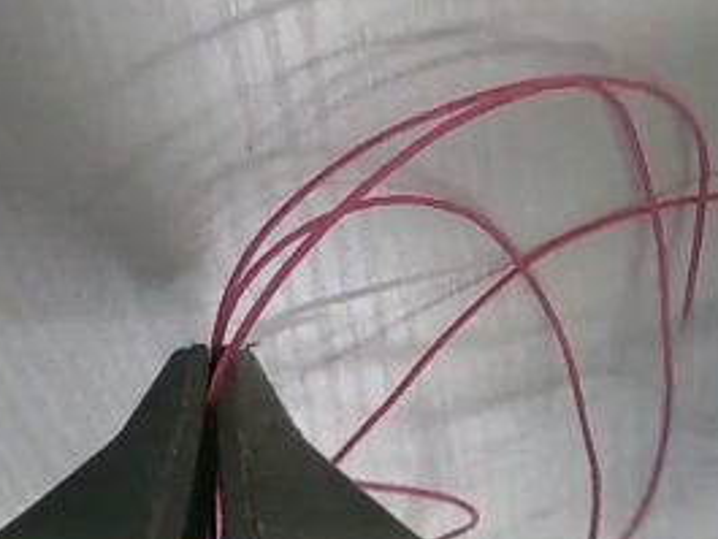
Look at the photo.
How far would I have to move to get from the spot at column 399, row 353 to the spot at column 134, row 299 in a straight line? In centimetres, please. about 5 centimetres
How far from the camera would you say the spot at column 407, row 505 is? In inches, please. about 8 inches
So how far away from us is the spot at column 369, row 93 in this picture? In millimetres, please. about 147 millimetres
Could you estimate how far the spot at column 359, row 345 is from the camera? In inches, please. about 7 inches
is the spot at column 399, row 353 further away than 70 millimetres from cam yes
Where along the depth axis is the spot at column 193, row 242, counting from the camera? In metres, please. about 0.15 metres
